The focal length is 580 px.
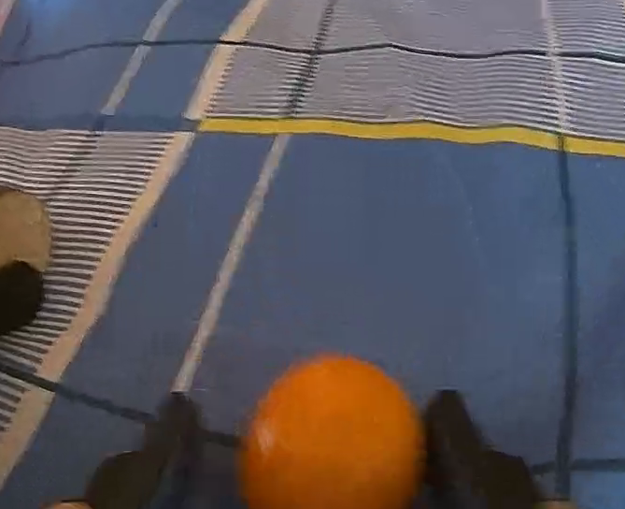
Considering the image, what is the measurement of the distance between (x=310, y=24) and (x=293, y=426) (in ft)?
0.601

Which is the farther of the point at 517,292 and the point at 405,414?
the point at 517,292

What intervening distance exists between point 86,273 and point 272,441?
92mm

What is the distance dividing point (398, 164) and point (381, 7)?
0.098 meters

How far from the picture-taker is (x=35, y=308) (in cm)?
15.4

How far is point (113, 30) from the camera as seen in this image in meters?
0.259

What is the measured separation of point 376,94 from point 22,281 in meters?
0.131

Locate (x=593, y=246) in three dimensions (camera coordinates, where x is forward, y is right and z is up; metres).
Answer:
(0.143, 0.076, 0.002)

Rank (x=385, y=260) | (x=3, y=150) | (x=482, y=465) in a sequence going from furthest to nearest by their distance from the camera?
1. (x=3, y=150)
2. (x=385, y=260)
3. (x=482, y=465)

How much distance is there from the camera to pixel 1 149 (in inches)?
8.44

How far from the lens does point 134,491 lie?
0.083 meters

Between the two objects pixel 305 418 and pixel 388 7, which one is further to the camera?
pixel 388 7

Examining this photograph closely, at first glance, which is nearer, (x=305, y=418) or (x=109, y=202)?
(x=305, y=418)

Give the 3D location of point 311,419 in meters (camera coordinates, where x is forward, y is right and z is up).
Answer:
(0.101, 0.000, -0.030)

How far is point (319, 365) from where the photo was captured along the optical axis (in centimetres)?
11.0

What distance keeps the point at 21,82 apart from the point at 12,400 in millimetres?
175

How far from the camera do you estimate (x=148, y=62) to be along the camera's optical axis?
0.236 meters

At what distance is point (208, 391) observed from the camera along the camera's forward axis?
0.444 ft

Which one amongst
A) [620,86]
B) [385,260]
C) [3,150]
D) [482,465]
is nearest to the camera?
[482,465]

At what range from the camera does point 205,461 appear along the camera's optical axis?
0.405 ft

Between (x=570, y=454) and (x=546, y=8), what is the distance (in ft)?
0.612

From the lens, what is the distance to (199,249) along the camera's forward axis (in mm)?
165

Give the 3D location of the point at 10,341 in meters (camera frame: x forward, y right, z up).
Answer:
(0.151, -0.089, -0.026)
